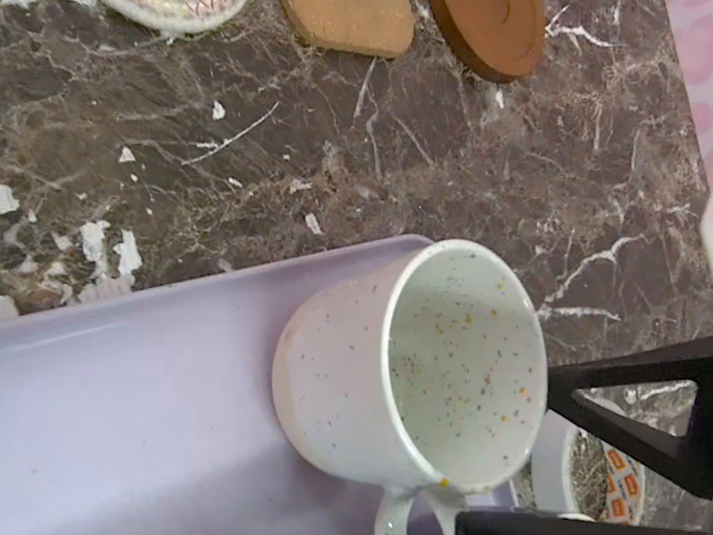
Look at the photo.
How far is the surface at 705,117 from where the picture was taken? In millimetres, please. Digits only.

685

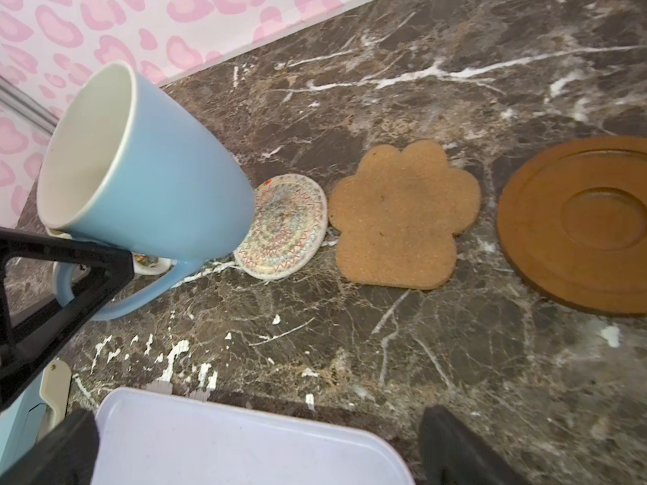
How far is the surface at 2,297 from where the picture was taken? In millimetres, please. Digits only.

110

